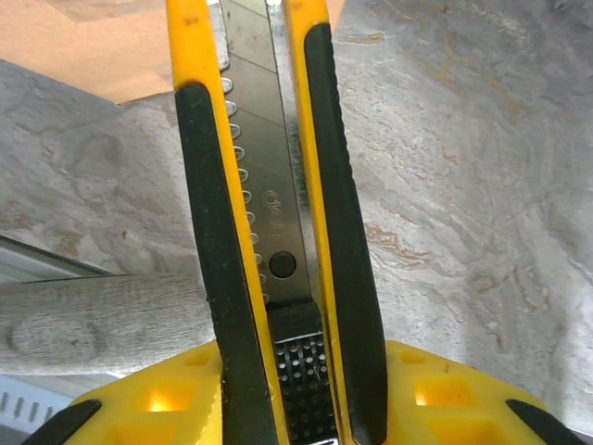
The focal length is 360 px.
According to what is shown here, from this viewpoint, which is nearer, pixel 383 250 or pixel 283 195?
pixel 283 195

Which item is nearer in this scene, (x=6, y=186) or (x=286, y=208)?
(x=286, y=208)

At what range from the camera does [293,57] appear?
0.07 metres

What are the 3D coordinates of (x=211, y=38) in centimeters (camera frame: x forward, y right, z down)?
(7.2, -1.7, -3.7)

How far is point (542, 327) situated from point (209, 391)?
264 mm

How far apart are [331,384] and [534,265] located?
0.732 feet

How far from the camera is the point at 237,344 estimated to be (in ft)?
0.23

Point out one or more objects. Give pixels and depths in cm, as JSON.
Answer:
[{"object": "yellow-and-black knife", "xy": [268, 212], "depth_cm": 8.0}]

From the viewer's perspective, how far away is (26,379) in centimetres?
25.7

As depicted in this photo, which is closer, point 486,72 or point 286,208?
point 286,208

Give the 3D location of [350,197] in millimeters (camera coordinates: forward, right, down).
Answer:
(76, 11, -5)

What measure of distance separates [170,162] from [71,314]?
0.11m

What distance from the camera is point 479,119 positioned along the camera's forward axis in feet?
0.74

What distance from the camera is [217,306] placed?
0.07 meters

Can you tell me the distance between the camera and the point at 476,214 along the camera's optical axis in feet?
0.78

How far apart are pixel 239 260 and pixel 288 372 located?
0.088 ft

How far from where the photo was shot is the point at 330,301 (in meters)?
0.07

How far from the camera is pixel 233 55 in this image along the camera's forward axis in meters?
0.07
